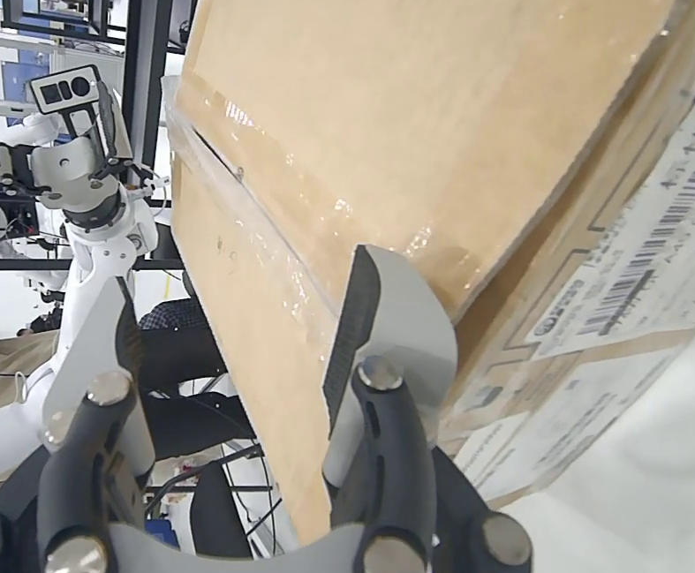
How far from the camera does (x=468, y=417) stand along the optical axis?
0.152m

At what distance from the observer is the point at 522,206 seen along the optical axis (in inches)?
4.23

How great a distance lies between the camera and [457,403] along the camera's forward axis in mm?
140

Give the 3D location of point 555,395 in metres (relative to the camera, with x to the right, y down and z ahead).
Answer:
(0.076, 0.042, 0.180)

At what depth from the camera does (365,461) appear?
0.077 meters

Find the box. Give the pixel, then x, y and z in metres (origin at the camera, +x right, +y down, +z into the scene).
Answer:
(409, 58), at (0.019, -0.069, 0.134)

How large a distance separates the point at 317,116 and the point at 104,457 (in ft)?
0.469

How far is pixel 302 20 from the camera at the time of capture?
181 mm

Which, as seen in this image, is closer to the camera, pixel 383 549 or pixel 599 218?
pixel 383 549

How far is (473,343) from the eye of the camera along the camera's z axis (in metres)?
0.128

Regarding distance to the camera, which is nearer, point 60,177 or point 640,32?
point 640,32

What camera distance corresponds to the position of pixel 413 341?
0.093 m

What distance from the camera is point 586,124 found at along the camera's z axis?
3.81 inches

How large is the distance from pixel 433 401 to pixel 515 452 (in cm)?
13.2

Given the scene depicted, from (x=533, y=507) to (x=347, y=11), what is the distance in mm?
299

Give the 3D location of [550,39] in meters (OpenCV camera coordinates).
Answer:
(0.046, -0.055, 0.102)

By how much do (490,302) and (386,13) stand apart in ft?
0.328

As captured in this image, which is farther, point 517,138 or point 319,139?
point 319,139
